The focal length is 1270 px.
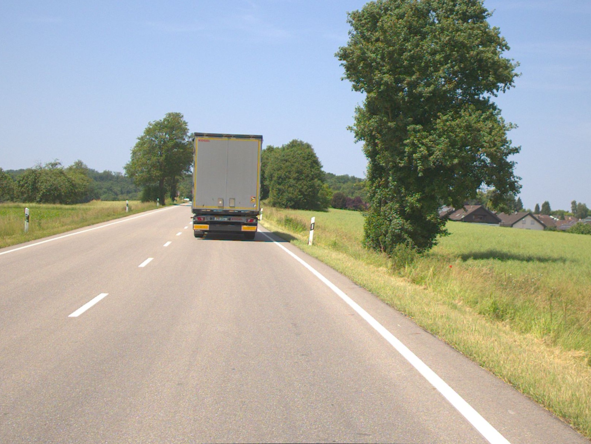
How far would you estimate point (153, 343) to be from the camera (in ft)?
44.3

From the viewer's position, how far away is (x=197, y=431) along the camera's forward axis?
835cm

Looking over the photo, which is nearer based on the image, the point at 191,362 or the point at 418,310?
the point at 191,362

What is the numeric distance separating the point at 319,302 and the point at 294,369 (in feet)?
24.9

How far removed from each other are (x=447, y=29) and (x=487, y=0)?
176 centimetres

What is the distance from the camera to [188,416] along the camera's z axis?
29.7 ft

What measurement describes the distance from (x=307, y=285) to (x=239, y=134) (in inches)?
957

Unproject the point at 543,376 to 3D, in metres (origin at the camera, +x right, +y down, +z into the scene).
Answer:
(2.12, 1.30, 10.79)

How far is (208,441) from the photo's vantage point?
26.4ft

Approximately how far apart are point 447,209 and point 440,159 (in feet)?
6.14

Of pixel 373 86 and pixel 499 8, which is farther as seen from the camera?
pixel 499 8

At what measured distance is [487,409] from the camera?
9398 mm

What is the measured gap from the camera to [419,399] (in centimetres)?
990

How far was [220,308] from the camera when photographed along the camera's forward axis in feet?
58.8

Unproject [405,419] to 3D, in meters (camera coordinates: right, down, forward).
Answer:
(0.78, 1.39, 9.03)

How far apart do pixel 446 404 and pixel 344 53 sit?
33.3 metres

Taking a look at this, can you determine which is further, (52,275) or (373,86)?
(373,86)

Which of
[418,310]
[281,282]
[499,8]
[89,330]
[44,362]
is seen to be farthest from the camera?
[499,8]

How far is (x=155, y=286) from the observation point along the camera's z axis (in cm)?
2194

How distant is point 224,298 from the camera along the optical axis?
19.6 metres

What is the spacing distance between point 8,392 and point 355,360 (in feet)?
11.9

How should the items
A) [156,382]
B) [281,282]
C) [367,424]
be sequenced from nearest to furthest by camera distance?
[367,424]
[156,382]
[281,282]

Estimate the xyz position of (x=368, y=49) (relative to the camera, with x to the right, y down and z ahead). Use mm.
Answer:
(2552, -5935, 43993)
